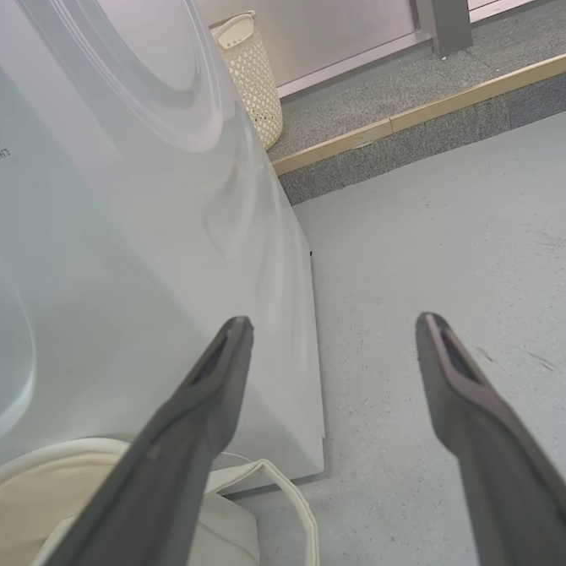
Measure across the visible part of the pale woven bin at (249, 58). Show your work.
Physical size ≈ 23.8 cm
Edges: (231, 17), (281, 131)
Size in pixels = √((281 − 231)² + (131 − 17)²) = 124 px
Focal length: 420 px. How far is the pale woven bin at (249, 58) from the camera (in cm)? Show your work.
Depth = focal length × physical size / size in pixels = 420 × 23.8 / 124 = 80.6 cm
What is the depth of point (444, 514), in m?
0.406
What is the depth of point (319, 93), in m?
1.033
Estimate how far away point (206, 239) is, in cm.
34.5
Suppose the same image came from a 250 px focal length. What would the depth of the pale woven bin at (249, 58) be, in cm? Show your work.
Depth = focal length × physical size / size in pixels = 250 × 23.8 / 124 = 48.0 cm
